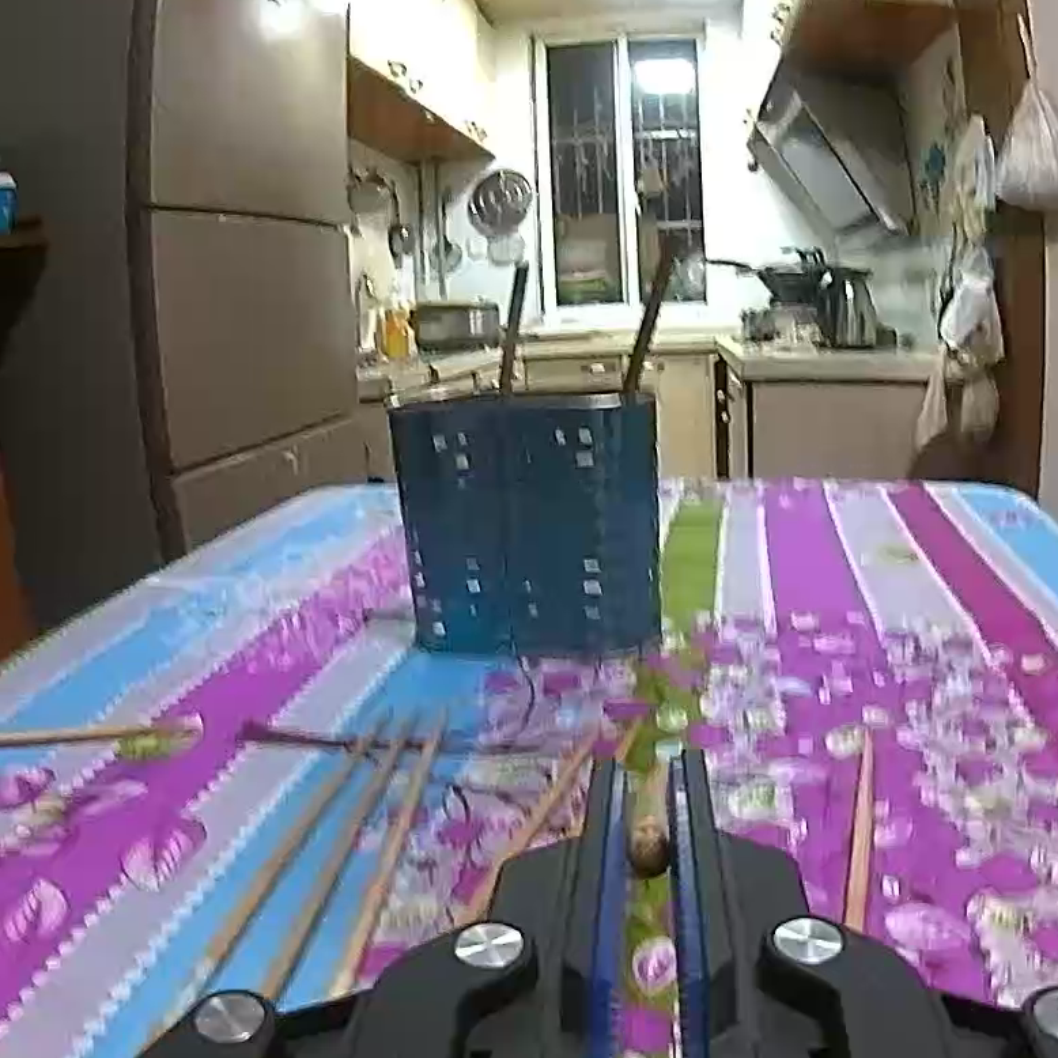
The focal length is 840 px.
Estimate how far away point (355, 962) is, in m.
0.24
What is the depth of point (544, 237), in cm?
359.0
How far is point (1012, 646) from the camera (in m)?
0.45
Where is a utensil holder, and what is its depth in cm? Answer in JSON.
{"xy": [526, 497], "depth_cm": 43.5}
